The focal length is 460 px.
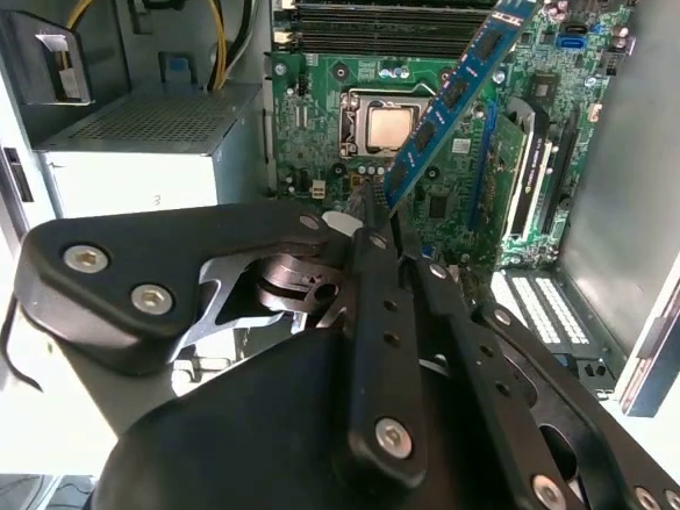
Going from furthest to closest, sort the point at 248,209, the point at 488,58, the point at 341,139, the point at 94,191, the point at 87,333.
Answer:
the point at 341,139 > the point at 94,191 > the point at 488,58 > the point at 248,209 > the point at 87,333

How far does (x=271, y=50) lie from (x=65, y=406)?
0.30 metres

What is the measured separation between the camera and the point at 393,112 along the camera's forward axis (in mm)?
335

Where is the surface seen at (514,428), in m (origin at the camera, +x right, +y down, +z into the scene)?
(0.029, 0.029, 0.078)

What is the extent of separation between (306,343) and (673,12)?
12.42 inches

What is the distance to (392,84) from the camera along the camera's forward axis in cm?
32.8

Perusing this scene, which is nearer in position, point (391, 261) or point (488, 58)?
point (391, 261)

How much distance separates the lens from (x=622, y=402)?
28.1 cm

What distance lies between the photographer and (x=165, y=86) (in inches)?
12.99

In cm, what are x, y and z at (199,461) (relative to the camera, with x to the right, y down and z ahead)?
(-1.8, 2.6, 5.9)

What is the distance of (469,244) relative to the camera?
1.307ft

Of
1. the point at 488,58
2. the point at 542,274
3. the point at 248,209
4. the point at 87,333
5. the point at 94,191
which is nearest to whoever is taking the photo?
the point at 87,333

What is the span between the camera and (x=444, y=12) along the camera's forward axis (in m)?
0.29

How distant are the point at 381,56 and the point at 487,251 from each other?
0.523 ft

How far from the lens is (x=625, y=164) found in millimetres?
311

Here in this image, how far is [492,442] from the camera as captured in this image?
0.07 meters

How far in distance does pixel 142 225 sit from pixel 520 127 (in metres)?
0.26

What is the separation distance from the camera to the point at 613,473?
0.08 m

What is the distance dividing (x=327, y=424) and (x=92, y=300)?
0.132ft

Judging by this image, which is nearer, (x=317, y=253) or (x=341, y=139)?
(x=317, y=253)

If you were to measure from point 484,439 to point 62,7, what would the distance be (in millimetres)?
297

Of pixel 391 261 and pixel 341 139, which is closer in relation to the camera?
pixel 391 261

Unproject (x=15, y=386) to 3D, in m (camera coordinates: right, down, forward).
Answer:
(-0.059, 0.024, 0.085)
